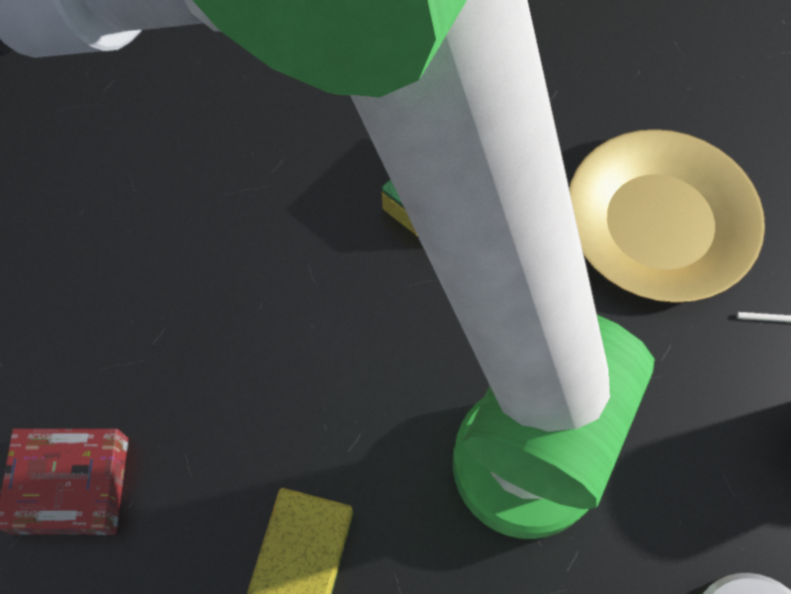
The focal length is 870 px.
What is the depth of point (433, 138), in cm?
27.8
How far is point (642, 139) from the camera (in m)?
0.766
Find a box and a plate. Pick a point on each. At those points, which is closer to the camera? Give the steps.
Box: at (62, 482), depth ≈ 63.7 cm
Plate: at (666, 215), depth ≈ 75.0 cm
Comparison: 63.7 < 75.0
Answer: box
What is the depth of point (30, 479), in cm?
63.8
